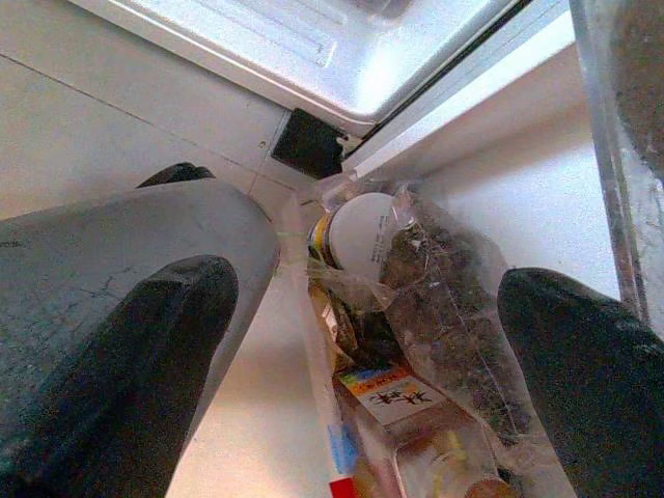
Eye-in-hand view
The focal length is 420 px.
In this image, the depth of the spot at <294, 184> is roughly 0.600 m.
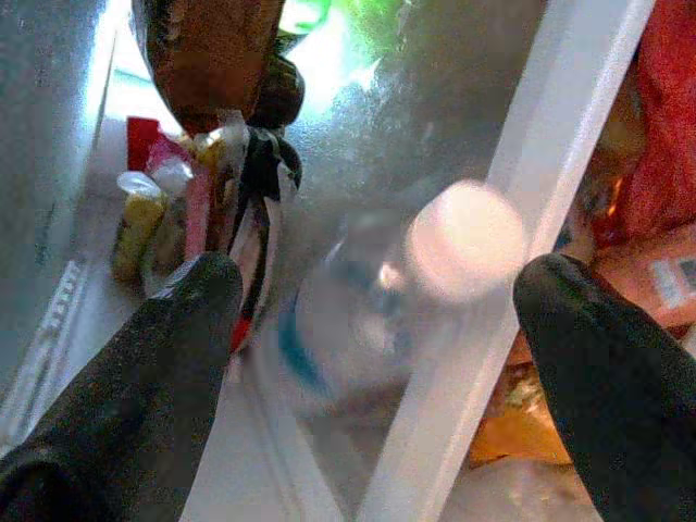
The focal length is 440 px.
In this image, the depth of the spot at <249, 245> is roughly 0.358 m.
